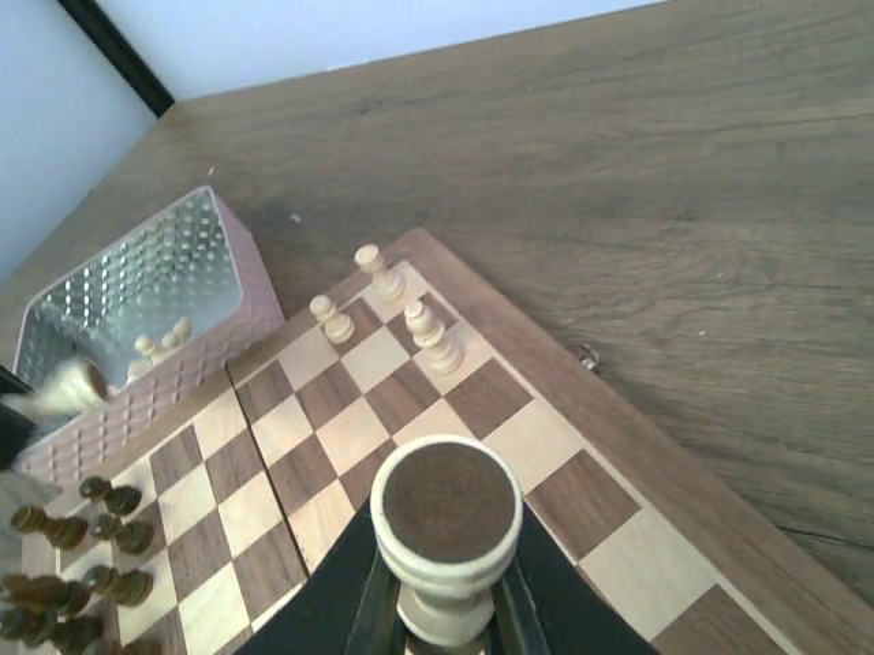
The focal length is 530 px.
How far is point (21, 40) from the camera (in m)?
0.64
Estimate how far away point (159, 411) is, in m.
0.32
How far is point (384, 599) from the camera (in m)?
0.06
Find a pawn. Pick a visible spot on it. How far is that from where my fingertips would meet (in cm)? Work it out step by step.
Where the fingertips would meet: at (443, 519), depth ≈ 9.5 cm
Pawn: at (337, 326), depth ≈ 28.5 cm
Ahead = object depth − fingertip depth = 28.5 − 9.5 = 19.0 cm
Right of the fingertips ≈ -5.3 cm
Down from the fingertips ≈ -3.5 cm
Straight-line distance = √(ahead² + right² + down²) = √(19.0² + (-5.3)² + (-3.5)²) = 20.0 cm
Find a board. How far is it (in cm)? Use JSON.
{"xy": [699, 573], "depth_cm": 16.8}
